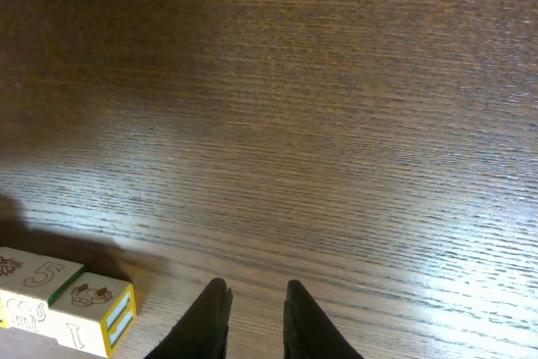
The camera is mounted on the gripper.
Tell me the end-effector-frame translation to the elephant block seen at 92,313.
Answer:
left: 8.3 cm, down: 6.3 cm, forward: 5.1 cm
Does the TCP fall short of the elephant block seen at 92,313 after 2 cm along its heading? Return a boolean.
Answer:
true
